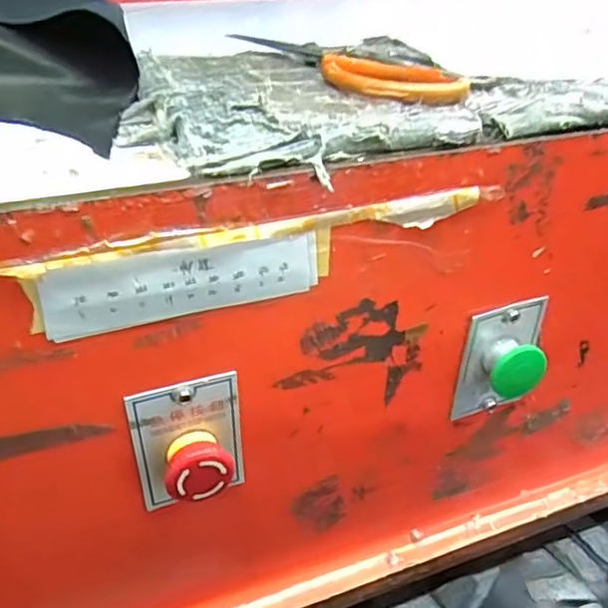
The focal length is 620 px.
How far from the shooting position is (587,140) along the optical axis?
34.4cm

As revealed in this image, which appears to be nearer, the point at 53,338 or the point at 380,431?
the point at 53,338

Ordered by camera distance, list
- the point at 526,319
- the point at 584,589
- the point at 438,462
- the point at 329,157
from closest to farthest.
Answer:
the point at 329,157
the point at 526,319
the point at 438,462
the point at 584,589

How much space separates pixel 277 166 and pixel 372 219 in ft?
0.196

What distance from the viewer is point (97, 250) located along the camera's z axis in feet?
0.881

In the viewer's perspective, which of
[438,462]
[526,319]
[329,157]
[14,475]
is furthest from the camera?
[438,462]

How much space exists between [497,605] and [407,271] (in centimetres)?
32.8

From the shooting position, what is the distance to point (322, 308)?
1.110ft

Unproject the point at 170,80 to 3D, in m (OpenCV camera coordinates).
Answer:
(-0.080, -0.135, 0.374)

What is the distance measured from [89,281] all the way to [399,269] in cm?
16.3

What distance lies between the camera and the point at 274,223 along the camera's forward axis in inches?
11.62

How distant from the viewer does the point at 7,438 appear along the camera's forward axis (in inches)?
12.12

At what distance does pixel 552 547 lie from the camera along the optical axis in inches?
21.95

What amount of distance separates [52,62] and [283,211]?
26.5 cm

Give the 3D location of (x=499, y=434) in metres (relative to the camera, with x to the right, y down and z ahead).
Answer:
(0.150, 0.100, 0.474)

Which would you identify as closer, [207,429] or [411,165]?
[411,165]

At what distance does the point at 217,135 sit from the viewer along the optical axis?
0.294 m

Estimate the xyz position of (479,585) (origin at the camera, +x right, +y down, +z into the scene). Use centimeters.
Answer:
(14.6, 23.3, 51.3)

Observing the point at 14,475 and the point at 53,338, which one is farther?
the point at 14,475

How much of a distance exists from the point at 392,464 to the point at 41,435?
237mm

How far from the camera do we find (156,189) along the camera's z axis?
10.56 inches

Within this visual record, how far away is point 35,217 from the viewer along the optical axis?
253 mm

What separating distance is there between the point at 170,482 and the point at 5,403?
3.65 inches
